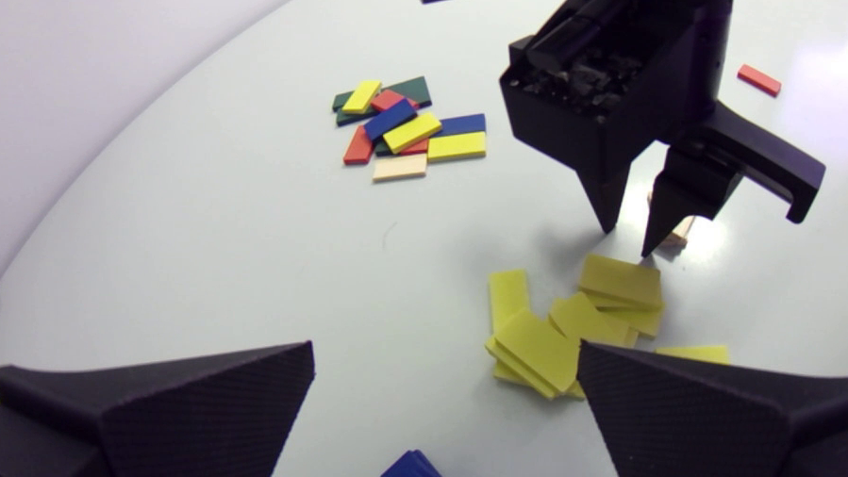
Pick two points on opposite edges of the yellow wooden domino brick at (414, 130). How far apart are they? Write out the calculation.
Real size ≈ 4.2 cm
Edge pixels: (388, 145), (436, 118)
Apparent size = √((436 - 388)² + (145 - 118)²) = 55 px
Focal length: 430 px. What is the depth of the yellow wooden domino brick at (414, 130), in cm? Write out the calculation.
Depth = focal length · real size / apparent size = 430 · 4.2 / 55 = 32.8 cm
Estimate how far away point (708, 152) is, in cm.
14.4
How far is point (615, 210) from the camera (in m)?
0.234
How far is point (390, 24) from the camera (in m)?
0.465
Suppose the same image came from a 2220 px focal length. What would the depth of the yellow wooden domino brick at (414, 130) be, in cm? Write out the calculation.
Depth = focal length · real size / apparent size = 2220 · 4.2 / 55 = 169.5 cm
